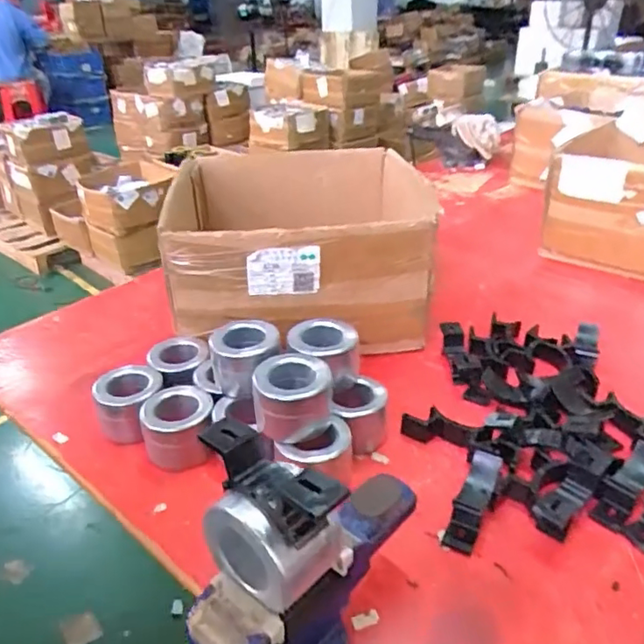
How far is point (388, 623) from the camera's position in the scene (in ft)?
1.367

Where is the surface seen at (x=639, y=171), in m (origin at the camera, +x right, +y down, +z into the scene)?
(0.455, -0.216, 0.818)

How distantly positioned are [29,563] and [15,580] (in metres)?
0.050

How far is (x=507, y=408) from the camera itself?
2.050 ft

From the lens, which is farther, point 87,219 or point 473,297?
point 87,219

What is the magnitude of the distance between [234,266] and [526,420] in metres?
0.353

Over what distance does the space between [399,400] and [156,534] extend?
0.295 meters

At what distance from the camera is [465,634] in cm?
40.5

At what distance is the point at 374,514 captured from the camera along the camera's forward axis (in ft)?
1.341

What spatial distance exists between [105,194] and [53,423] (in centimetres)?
178.2

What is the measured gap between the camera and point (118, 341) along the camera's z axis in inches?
30.13

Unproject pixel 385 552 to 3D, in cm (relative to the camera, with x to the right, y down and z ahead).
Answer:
(5.2, 19.0, 47.0)

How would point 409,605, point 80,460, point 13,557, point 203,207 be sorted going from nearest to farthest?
1. point 409,605
2. point 80,460
3. point 203,207
4. point 13,557

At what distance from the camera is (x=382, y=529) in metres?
0.403

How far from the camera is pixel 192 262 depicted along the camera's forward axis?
2.082 feet

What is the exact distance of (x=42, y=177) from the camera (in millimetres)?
2580

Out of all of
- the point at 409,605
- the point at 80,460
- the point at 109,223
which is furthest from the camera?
the point at 109,223

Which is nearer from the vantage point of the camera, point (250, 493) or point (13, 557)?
point (250, 493)

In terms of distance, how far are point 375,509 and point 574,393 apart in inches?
12.61

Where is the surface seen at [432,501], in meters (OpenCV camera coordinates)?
(0.101, 0.163, 0.519)

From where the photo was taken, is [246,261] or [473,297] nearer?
[246,261]

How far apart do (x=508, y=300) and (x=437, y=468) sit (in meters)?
0.384

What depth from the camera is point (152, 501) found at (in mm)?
521
